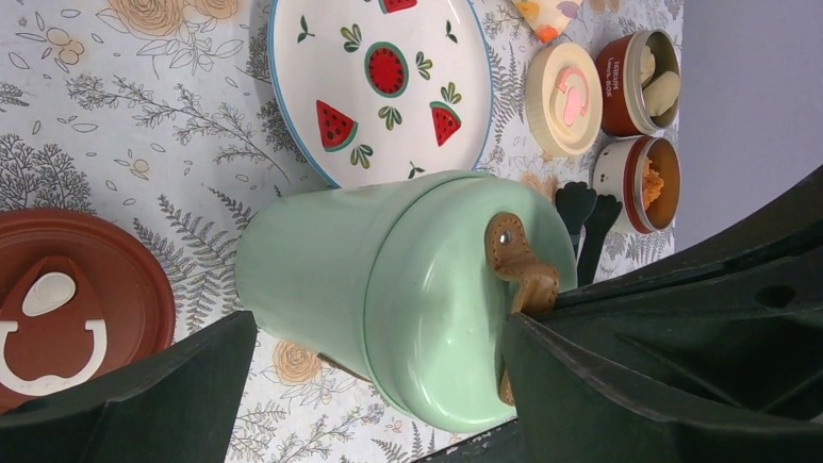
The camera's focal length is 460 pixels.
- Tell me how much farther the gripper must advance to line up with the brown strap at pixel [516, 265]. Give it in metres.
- In the pointing direction, the distance still to close between the jaws and the brown strap at pixel [516, 265] is 0.026 metres.
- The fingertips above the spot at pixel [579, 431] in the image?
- Yes.
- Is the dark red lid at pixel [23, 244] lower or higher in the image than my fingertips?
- The dark red lid at pixel [23, 244] is higher in the image.
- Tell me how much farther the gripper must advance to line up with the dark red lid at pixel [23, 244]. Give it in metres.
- In the pointing direction, the distance still to close between the jaws and the dark red lid at pixel [23, 244] is 0.062 metres.
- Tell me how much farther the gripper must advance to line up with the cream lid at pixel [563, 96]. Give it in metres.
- In the pointing direction, the distance still to close between the jaws and the cream lid at pixel [563, 96] is 0.350 metres.
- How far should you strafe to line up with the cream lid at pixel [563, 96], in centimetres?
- The arm's lateral step to align the jaws with the cream lid at pixel [563, 96] is 18.5 centimetres right.
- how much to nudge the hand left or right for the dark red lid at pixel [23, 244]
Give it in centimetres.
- For the fingers to line up with the dark red lid at pixel [23, 244], the hand should shift 16.9 centimetres left.
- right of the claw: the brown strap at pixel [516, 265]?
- Yes
